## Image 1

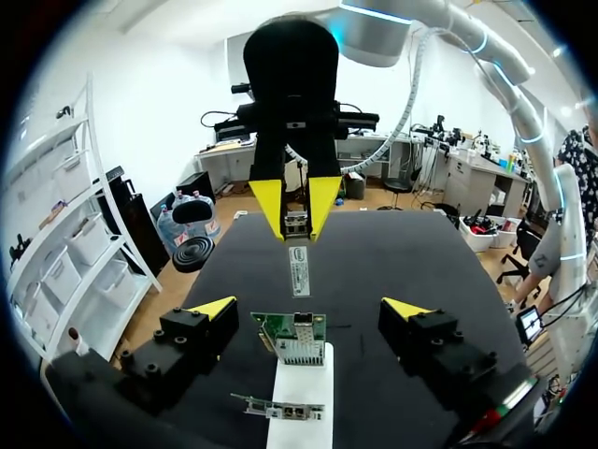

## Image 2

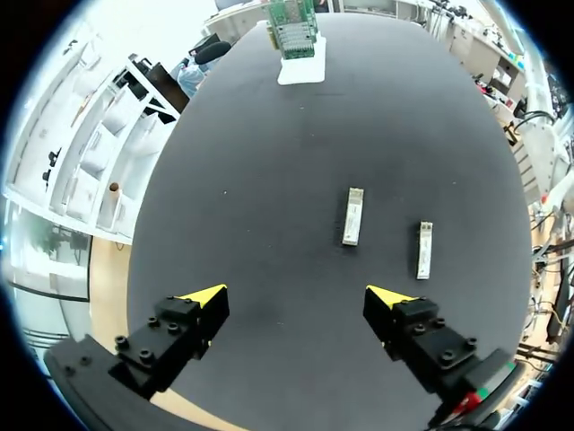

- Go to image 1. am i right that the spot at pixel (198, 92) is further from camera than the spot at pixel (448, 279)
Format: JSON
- {"result": true}
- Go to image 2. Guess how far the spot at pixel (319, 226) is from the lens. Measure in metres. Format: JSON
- {"result_m": 0.19}
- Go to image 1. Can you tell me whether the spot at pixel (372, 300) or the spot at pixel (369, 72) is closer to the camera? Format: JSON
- {"result": "spot at pixel (372, 300)"}
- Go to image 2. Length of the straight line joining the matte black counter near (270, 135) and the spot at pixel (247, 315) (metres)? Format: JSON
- {"result_m": 0.22}
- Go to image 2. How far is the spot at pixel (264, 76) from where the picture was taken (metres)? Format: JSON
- {"result_m": 0.29}
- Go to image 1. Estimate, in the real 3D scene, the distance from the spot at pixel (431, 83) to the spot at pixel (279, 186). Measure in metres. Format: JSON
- {"result_m": 3.31}
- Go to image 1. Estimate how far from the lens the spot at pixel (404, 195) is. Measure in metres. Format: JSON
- {"result_m": 2.40}
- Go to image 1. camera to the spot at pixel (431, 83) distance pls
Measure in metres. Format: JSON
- {"result_m": 1.87}
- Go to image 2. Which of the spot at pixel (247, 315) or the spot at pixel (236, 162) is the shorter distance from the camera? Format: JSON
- {"result": "spot at pixel (247, 315)"}
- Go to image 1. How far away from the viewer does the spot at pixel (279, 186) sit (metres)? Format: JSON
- {"result_m": 0.13}
